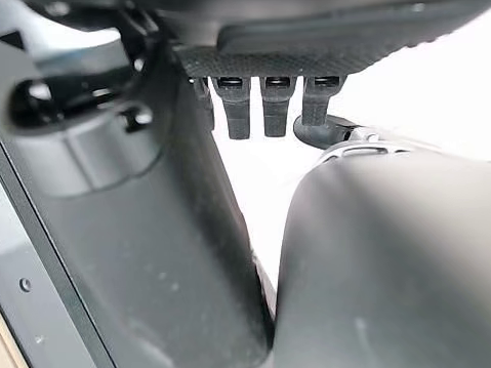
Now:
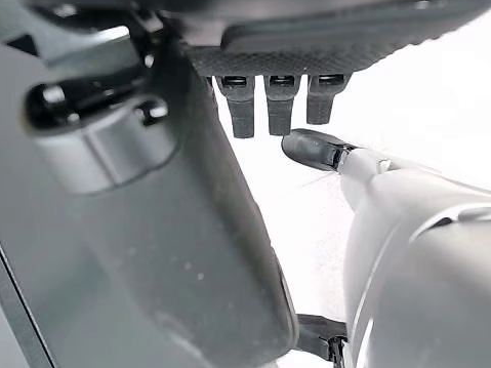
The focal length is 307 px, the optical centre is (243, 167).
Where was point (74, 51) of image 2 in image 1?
moved
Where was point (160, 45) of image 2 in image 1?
on the gripper
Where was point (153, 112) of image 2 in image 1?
moved
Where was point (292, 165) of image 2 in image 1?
[305, 148]
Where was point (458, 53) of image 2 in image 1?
[469, 28]
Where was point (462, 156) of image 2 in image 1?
[475, 132]
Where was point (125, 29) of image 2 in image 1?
moved
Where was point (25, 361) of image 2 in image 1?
[69, 320]
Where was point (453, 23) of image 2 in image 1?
on the gripper
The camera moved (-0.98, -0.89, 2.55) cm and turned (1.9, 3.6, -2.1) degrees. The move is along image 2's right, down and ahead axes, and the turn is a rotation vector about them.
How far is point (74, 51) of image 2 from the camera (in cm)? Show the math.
Same point in image 1: it moved, so can't triangulate
Depth ≈ 5.6 cm
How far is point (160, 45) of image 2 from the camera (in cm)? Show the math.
Same point in image 1: it moves with the camera, so can't triangulate
Depth ≈ 6.4 cm
